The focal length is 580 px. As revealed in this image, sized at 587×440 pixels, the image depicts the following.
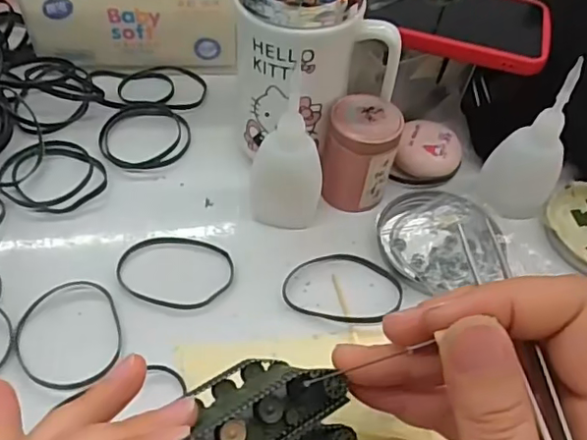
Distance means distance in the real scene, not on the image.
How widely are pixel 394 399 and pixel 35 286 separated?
0.23 m

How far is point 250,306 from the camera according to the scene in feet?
1.10

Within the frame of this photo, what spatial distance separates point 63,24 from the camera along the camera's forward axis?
0.42 m

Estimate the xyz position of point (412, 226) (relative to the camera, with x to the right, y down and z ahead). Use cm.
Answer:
(7.7, 0.4, 37.6)

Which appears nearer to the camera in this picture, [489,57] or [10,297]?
[10,297]

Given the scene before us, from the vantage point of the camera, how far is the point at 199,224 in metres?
0.37

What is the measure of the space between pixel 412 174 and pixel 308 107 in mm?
91

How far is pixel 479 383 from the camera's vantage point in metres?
0.15

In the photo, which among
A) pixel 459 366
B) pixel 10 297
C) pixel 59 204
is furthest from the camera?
pixel 59 204

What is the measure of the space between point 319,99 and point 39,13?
21.9 centimetres

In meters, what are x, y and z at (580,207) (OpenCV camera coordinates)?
(0.198, -0.009, 0.406)

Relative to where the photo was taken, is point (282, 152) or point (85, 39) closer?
point (282, 152)

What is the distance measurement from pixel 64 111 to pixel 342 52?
0.21 metres

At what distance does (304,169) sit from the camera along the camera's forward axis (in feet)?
1.13

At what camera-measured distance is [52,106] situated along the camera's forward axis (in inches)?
16.58

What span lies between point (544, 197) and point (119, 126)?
29.3 centimetres

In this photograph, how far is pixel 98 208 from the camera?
372mm

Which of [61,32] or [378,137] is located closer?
[378,137]

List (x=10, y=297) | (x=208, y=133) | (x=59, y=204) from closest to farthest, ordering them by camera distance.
(x=10, y=297) < (x=59, y=204) < (x=208, y=133)

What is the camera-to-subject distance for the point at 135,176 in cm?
39.3

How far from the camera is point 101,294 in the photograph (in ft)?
1.09

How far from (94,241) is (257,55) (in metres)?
0.15

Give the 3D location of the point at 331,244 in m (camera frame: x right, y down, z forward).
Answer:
(0.024, 0.015, 0.368)
